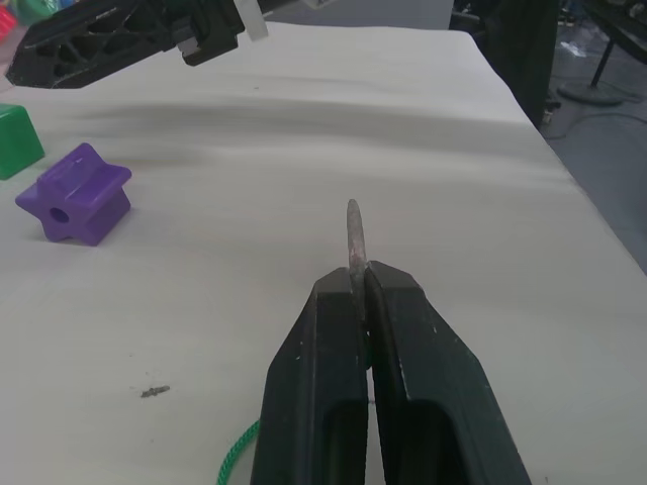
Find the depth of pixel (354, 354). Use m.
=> 0.066 m
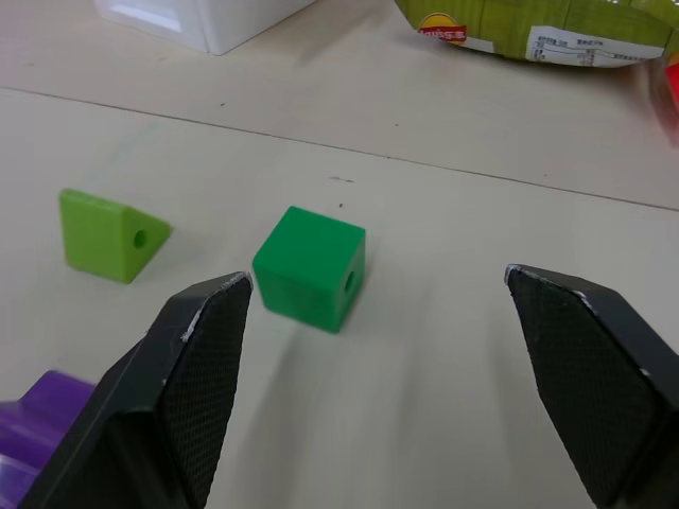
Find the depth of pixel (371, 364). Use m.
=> 0.136 m
